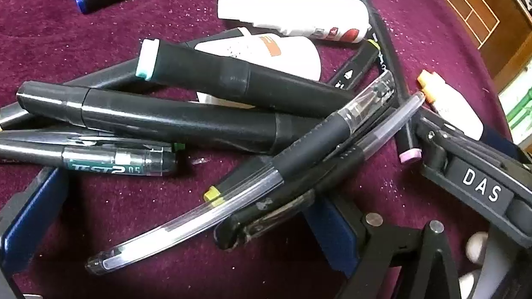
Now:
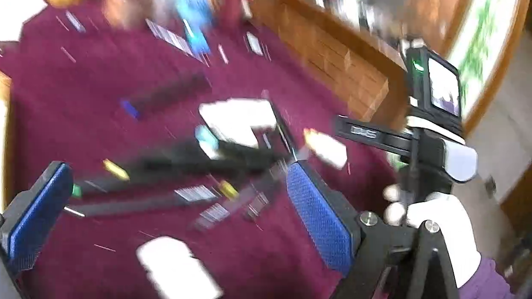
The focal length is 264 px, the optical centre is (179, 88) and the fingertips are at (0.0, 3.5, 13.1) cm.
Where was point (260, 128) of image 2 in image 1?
[331, 34]
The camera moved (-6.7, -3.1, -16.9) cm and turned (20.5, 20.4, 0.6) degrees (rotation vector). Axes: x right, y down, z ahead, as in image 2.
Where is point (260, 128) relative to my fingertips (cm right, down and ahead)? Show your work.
In image 1: (331, 34)
Lens distortion: too large to triangulate
Estimated depth ~ 34.3 cm
Right of the camera ~ 11.0 cm
Down from the camera ~ 5.5 cm
Offset = (right, down, depth) - fingertips = (11.0, 5.5, 34.3) - (0.0, 3.5, 13.1) = (11.0, 2.0, 21.2) cm
Would closing now pinch that exact spot? no
